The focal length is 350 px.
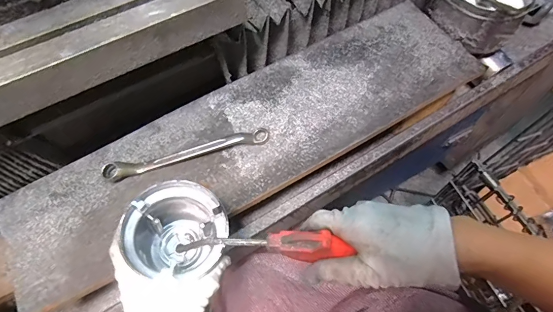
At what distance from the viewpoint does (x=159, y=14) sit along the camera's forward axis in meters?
0.369

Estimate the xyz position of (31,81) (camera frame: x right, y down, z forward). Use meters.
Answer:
(-0.232, -0.071, 0.336)

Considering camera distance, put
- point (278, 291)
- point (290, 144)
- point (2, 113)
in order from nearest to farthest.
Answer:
point (2, 113) → point (290, 144) → point (278, 291)

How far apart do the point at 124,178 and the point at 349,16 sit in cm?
42.6

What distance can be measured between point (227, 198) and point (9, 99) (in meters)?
0.246

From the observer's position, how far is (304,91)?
526 mm

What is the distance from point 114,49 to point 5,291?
1.014 feet

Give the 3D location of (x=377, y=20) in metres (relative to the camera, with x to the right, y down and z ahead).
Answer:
(0.170, -0.228, 0.597)

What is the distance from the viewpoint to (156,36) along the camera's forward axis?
1.228ft

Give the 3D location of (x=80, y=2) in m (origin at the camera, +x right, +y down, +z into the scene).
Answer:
(-0.210, -0.164, 0.379)

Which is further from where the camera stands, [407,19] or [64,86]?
[407,19]

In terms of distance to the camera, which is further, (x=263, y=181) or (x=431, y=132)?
(x=431, y=132)

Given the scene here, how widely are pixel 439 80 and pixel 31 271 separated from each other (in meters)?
0.595

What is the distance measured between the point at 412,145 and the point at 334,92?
17.7cm

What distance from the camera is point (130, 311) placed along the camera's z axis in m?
0.309

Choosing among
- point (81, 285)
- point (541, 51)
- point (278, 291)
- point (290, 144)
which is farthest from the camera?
point (541, 51)

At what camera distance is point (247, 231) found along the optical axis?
0.485m

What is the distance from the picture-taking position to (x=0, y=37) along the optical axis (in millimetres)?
351

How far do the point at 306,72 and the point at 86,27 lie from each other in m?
0.303

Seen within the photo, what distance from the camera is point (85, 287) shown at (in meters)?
0.405

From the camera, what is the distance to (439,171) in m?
1.187

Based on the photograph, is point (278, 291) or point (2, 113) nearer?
point (2, 113)

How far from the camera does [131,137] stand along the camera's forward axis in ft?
1.600
